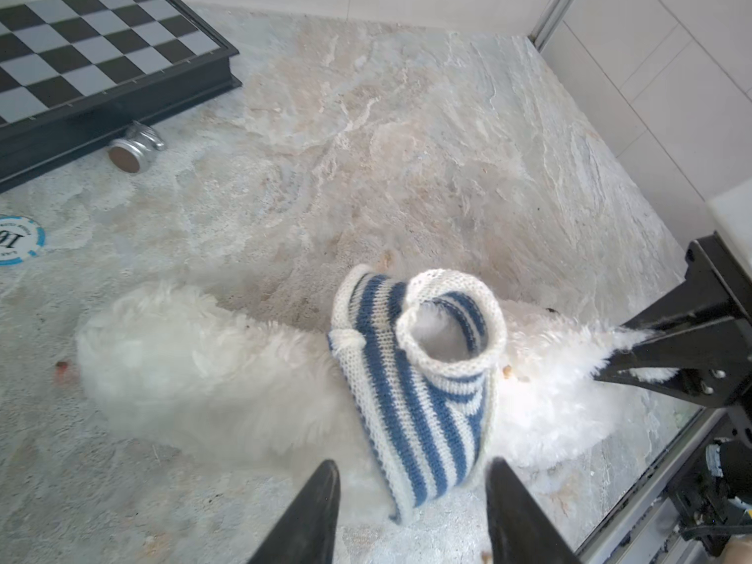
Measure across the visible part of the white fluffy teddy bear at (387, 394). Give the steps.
True span ≈ 29.4 cm
Endpoints: (81, 379), (616, 406)
Span in pixels = √((616 − 81)² + (406 − 379)²) = 536 px
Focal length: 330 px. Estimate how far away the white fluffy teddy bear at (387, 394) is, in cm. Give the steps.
Distance = focal length × true span ÷ span in pixels = 330 × 29.4 ÷ 536 = 18.1 cm
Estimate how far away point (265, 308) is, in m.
0.301
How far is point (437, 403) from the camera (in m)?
0.148
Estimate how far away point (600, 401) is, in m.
0.204
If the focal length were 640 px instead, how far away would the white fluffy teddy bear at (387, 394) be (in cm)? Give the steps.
Distance = focal length × true span ÷ span in pixels = 640 × 29.4 ÷ 536 = 35.1 cm
